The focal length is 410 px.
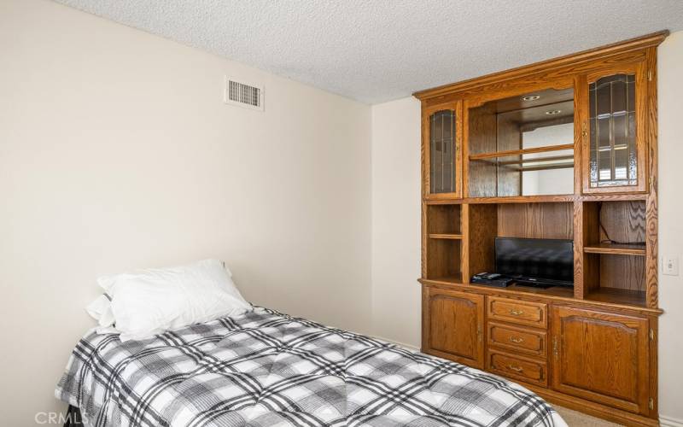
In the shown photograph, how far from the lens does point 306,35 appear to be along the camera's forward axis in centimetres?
260

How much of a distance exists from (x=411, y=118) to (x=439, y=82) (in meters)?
0.50

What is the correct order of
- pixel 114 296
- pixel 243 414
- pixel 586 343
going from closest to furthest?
1. pixel 243 414
2. pixel 114 296
3. pixel 586 343

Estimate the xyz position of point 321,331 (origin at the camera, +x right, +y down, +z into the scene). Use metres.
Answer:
(-0.11, 0.63, 2.17)

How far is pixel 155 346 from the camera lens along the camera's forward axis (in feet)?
6.30

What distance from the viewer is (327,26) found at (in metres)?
2.46

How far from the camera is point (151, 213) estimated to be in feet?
8.46

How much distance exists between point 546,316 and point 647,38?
1.94 metres

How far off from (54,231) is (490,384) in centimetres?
227

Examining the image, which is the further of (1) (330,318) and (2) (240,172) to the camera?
(1) (330,318)

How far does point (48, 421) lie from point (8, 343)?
49cm

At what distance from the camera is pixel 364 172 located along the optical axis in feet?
13.6

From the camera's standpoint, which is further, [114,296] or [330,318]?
[330,318]

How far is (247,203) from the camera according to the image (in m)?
3.12

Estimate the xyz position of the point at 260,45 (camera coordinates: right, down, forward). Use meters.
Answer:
(-0.54, -1.13, 2.76)

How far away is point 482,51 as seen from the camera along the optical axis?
2.85 metres

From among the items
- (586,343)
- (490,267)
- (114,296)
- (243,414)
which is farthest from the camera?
(490,267)

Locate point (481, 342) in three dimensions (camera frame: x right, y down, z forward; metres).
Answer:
(1.12, 1.04, 3.29)

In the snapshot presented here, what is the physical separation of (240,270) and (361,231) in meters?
1.44

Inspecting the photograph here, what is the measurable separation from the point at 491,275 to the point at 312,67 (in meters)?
2.21

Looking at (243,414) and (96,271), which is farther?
(96,271)

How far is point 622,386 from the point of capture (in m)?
2.66

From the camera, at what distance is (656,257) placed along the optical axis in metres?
2.63
